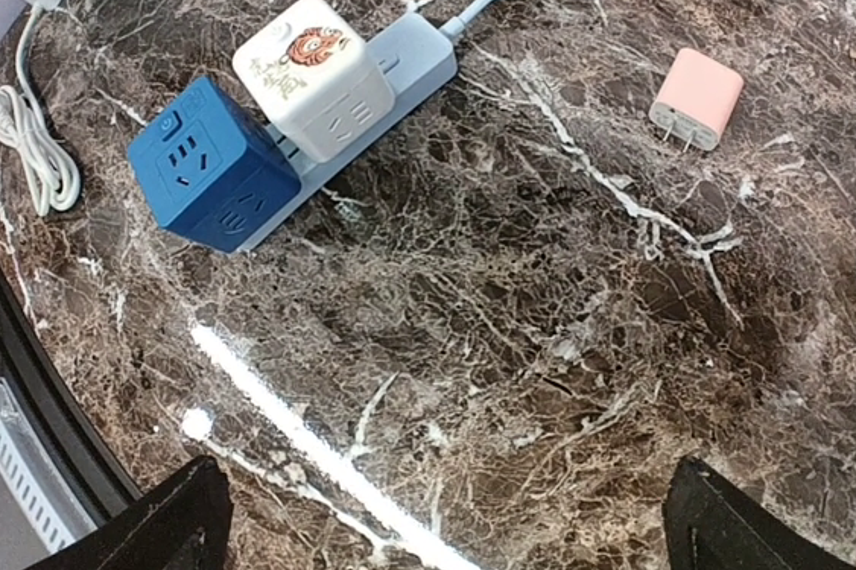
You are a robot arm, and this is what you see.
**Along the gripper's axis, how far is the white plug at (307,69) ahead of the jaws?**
roughly 6.7 in

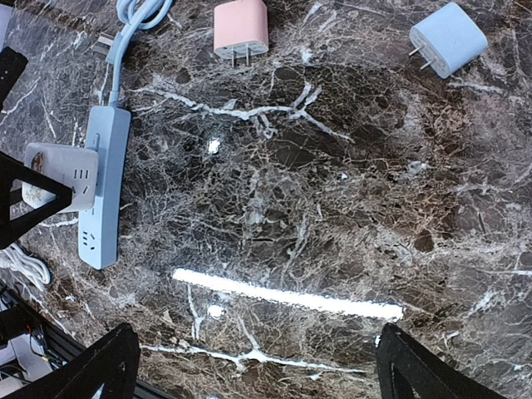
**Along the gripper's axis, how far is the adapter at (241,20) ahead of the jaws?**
roughly 6.7 in

